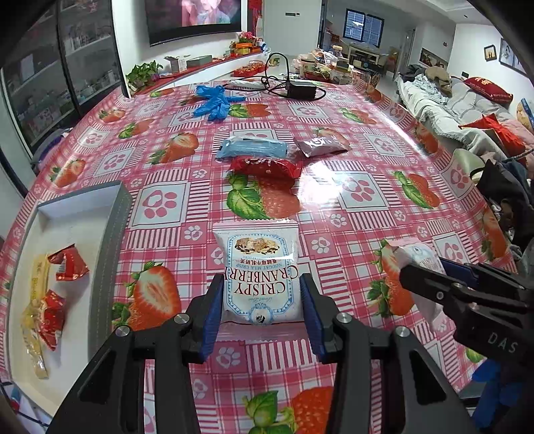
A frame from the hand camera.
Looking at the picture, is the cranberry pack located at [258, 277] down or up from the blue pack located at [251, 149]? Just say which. Down
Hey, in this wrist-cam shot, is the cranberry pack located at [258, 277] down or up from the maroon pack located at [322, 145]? Down
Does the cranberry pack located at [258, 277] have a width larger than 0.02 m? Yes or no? Yes
